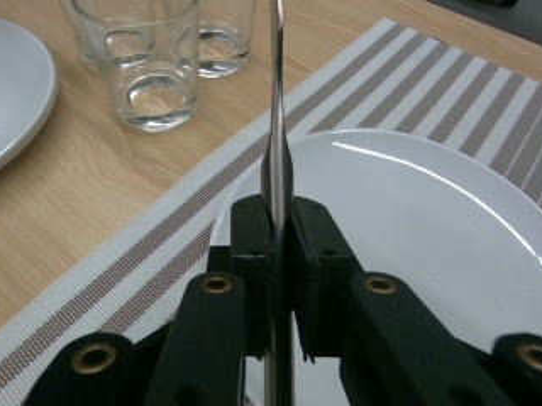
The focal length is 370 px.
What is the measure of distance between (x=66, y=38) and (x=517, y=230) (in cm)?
37.3

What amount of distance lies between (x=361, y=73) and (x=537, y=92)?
0.148m

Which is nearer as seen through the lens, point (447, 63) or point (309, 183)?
point (309, 183)

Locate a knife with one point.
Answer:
[275,127]

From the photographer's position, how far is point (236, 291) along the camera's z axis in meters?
0.069

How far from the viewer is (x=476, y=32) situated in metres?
0.371

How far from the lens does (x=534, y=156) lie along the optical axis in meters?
0.280

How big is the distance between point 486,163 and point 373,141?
0.290 ft

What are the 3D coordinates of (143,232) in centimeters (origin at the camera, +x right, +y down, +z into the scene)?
(-7.6, 1.8, 21.2)

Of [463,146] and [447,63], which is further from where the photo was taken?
[447,63]

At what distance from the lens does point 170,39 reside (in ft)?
0.660

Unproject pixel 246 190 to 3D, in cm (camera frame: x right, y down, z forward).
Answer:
(-1.5, -0.7, 21.7)

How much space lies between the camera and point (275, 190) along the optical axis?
0.323ft

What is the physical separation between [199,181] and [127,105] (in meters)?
0.071

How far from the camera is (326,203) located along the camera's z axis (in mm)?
231

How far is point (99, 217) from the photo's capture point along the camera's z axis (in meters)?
0.215

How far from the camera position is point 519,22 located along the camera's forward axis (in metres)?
1.558

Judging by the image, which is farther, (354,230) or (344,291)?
(354,230)
